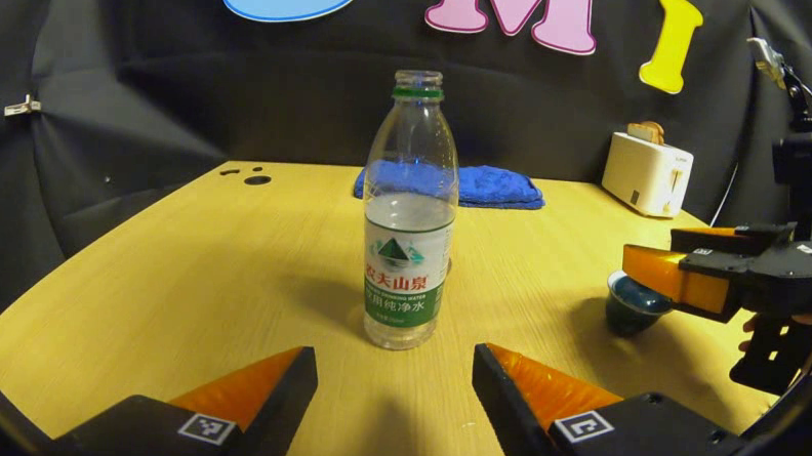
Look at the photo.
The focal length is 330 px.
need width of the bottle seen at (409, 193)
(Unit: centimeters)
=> It's about 5.7 cm across.
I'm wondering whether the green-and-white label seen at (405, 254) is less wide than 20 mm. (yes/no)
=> No.
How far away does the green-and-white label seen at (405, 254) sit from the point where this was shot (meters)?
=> About 0.206 m.
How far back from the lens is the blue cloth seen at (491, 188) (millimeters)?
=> Looks like 585 mm.
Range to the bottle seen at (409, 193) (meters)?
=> It's 0.195 m away.
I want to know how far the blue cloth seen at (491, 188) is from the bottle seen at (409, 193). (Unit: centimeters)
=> roughly 42.2 cm
